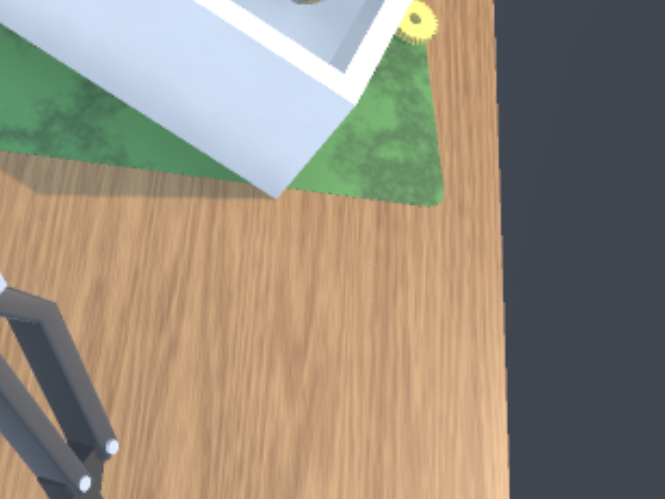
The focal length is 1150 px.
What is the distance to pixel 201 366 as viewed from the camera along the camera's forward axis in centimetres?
65.7

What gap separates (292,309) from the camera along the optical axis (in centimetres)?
69.5

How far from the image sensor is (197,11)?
2.007 ft

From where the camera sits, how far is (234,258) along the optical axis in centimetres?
69.2

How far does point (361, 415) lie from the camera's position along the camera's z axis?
0.69m
